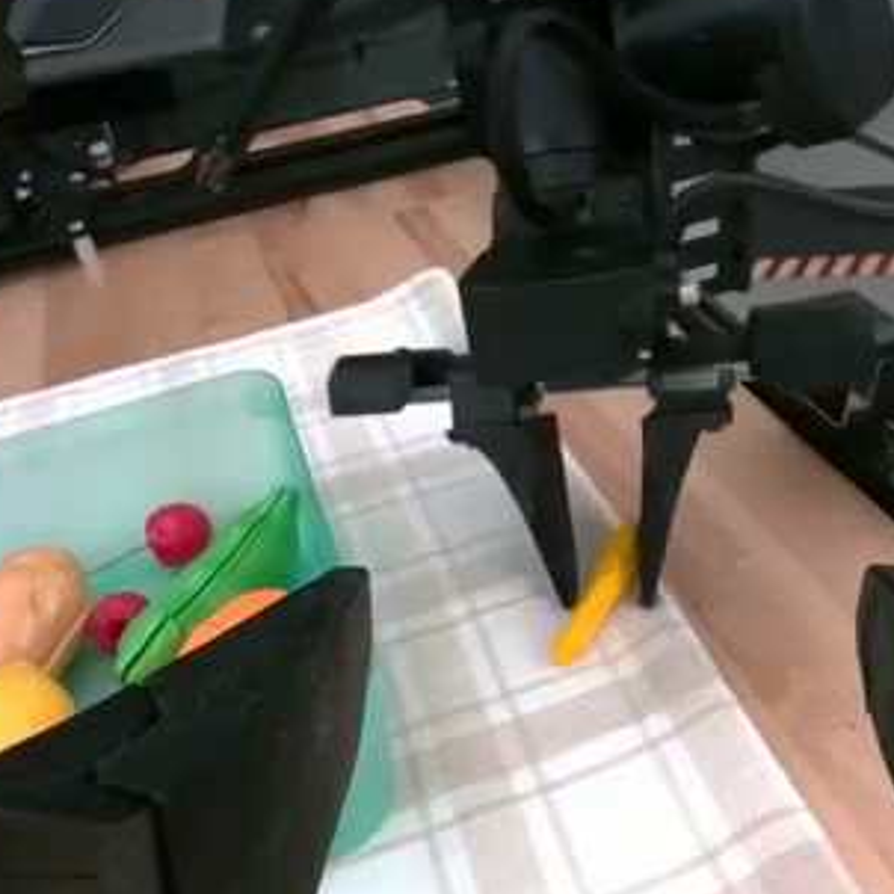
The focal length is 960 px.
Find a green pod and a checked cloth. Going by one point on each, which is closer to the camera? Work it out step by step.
Green pod: at (250, 558), depth ~ 34.8 cm
Checked cloth: at (599, 842), depth ~ 27.3 cm
Comparison: 27.3 < 34.8
Closer to the camera: checked cloth
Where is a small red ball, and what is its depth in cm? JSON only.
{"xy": [179, 528], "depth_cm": 38.0}
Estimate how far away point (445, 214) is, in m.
0.662
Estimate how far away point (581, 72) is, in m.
0.298
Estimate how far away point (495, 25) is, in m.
0.304
